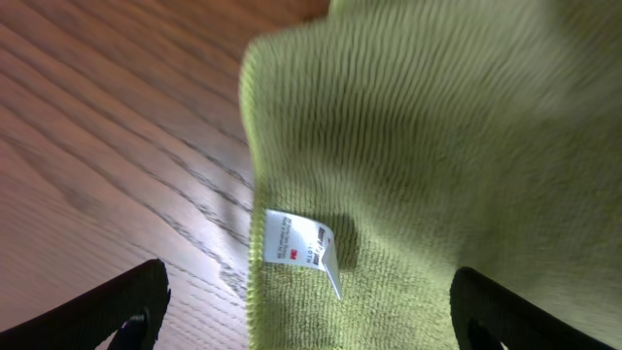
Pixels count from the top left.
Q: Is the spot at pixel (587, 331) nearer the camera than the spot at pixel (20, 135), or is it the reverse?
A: The spot at pixel (587, 331)
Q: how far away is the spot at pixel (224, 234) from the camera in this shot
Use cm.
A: 13.2 centimetres
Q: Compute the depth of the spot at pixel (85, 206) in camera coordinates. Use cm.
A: 14.2 centimetres
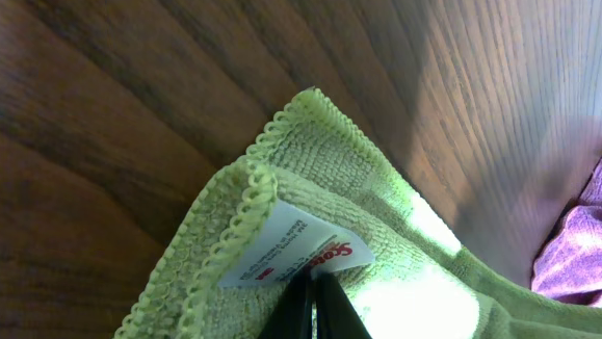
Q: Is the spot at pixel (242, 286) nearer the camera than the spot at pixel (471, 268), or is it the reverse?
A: The spot at pixel (242, 286)
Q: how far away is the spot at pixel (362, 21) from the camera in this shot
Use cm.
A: 8.0 centimetres
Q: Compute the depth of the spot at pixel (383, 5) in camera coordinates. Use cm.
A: 8.3 centimetres
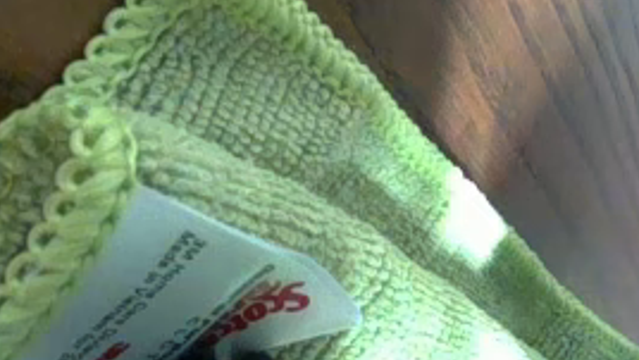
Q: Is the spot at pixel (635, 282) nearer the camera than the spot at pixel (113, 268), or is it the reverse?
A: The spot at pixel (113, 268)
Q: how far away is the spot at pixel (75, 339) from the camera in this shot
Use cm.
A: 6.9 centimetres
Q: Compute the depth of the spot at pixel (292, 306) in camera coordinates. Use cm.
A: 8.7 centimetres
